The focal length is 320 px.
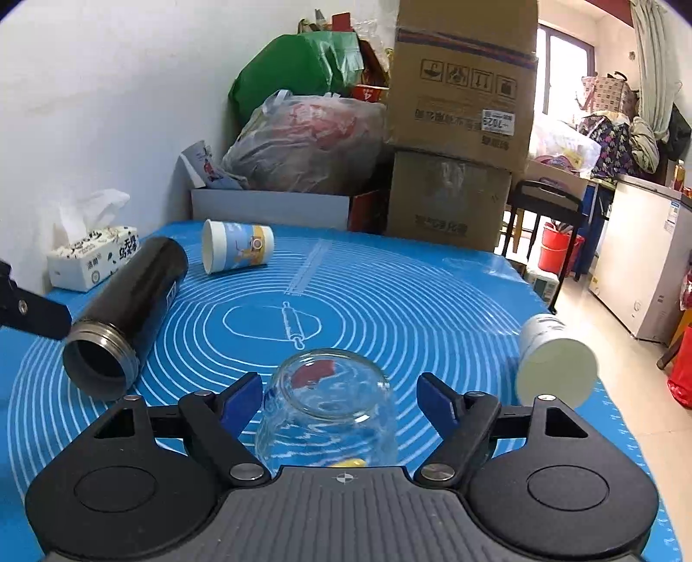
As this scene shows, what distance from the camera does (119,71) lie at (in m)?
0.333

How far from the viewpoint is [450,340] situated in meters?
0.302

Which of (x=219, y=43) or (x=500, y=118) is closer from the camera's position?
(x=500, y=118)

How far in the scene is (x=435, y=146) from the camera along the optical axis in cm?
49.4

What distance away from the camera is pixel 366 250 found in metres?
0.519

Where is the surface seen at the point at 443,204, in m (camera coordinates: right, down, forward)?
(0.198, -0.200, 0.613)

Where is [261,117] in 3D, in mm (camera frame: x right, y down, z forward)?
(-201, -442, 660)

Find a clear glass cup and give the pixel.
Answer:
(329, 415)

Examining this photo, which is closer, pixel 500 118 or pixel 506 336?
pixel 506 336

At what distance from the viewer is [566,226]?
1.781 metres

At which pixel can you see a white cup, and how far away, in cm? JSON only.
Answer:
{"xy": [554, 359], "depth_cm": 19.9}

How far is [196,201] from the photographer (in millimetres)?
649

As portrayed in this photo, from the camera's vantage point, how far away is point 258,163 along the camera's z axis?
24.89 inches

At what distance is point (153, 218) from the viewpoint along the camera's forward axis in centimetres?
56.1

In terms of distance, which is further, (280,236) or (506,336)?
(280,236)

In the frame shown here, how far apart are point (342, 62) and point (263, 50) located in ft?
0.750

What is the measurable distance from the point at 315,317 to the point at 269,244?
0.146 m

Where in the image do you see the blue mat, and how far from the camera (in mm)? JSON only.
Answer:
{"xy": [433, 311], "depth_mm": 354}

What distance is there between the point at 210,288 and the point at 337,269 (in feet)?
0.559

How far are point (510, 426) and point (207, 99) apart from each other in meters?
0.852
